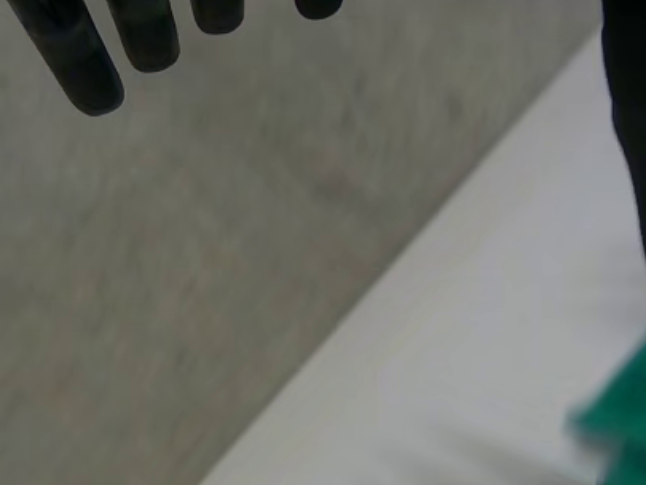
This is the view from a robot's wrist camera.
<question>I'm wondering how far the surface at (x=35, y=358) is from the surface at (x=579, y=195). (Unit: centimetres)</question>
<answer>Around 52 centimetres</answer>
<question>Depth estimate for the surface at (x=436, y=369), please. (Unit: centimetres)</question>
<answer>Around 51 centimetres</answer>
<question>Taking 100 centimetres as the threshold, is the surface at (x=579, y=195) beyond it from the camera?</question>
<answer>No</answer>
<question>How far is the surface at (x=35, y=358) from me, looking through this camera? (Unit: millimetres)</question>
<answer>Around 585 millimetres</answer>
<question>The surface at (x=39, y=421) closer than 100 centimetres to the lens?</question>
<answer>Yes</answer>
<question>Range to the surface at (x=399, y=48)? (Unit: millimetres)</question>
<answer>Around 719 millimetres</answer>
